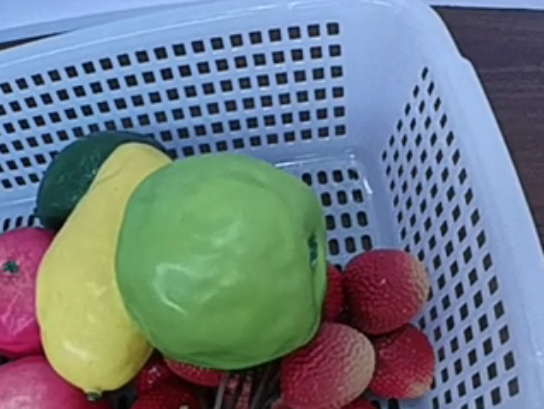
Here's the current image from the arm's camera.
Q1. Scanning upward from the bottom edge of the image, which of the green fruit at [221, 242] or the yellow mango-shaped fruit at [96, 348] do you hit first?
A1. The yellow mango-shaped fruit.

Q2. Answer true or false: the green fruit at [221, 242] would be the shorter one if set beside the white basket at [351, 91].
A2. True.

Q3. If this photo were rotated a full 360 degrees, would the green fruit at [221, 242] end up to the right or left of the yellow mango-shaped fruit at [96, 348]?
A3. Right.

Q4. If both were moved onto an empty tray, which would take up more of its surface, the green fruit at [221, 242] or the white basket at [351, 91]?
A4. The white basket.

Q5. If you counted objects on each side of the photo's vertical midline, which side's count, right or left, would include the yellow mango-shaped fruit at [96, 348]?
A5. Left.

